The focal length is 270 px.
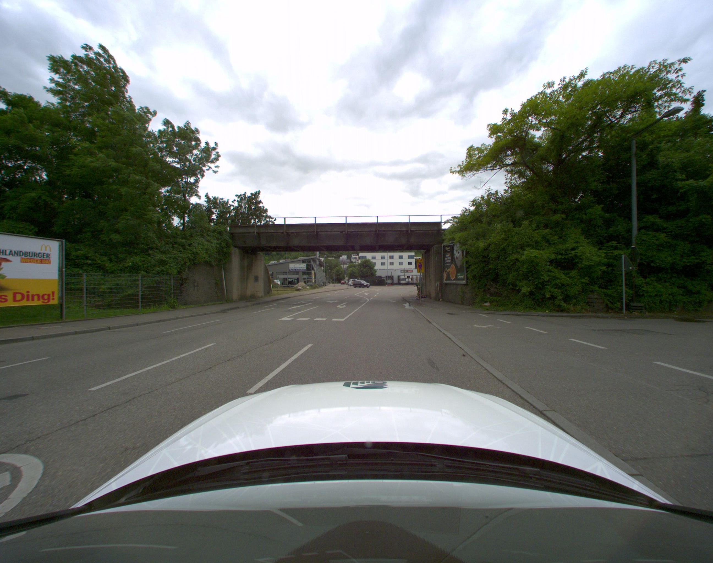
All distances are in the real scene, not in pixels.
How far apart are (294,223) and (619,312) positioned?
67.1ft

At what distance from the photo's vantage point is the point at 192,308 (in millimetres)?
17369

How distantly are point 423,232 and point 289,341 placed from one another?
1660 cm

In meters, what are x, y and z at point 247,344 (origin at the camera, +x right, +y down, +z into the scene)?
(-2.89, 1.61, 6.74)

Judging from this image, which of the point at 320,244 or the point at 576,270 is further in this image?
the point at 320,244

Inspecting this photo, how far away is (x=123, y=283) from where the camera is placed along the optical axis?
15057 millimetres

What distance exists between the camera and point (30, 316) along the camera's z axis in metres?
11.4

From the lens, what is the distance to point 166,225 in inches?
703

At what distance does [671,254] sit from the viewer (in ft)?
38.7

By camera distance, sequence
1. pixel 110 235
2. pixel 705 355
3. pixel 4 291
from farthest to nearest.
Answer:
pixel 110 235
pixel 4 291
pixel 705 355

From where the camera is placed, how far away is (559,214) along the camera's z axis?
14.4m

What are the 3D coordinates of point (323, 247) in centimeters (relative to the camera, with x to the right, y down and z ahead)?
(-344, -288, 2381)

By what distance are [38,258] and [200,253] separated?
7958mm

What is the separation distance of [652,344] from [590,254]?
769 centimetres

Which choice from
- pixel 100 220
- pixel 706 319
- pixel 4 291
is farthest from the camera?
pixel 100 220

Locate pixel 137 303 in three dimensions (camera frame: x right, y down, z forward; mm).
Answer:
(-12634, 1334, 15081)

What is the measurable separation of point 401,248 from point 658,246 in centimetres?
1600

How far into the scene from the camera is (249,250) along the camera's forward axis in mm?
25255

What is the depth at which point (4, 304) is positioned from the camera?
374 inches

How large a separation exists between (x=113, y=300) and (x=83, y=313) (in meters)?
1.48

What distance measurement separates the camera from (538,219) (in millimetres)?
14050

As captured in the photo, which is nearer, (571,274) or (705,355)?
(705,355)
